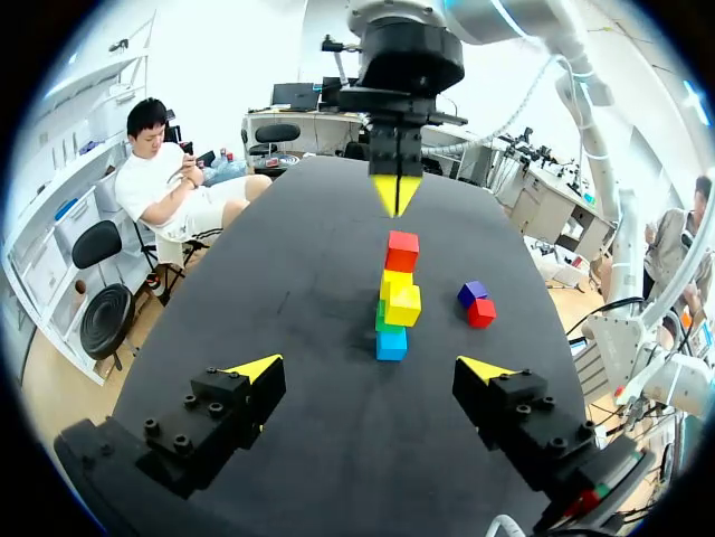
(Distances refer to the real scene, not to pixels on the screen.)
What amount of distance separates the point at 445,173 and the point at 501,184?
0.768 metres

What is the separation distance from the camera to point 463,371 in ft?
0.298

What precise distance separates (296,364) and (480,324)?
257mm

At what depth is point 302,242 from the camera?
40.1 cm

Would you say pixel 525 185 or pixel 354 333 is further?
pixel 525 185

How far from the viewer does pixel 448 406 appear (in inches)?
9.02

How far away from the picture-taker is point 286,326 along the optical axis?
0.920ft

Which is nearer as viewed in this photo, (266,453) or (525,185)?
(266,453)

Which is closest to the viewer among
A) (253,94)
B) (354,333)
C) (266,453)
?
(266,453)

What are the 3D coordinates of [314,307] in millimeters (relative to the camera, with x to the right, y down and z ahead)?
(-72, 45, 308)

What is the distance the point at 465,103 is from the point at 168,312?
3257mm

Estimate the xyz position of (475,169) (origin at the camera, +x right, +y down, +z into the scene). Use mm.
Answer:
(1394, -1358, 2633)

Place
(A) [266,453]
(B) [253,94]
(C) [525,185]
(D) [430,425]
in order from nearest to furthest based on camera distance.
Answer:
(A) [266,453] < (D) [430,425] < (C) [525,185] < (B) [253,94]

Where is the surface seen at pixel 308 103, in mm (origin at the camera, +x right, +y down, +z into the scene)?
(-715, -2040, 2222)

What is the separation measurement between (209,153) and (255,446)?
2568mm

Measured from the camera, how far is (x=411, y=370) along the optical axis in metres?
0.260

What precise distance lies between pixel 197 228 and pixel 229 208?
0.636 ft

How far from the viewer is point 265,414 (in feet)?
0.251

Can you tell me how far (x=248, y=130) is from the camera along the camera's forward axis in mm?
2149

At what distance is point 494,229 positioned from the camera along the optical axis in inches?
21.44

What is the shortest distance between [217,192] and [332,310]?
1.098 m

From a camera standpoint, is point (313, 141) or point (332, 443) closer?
point (332, 443)

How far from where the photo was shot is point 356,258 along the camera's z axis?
38.9 cm
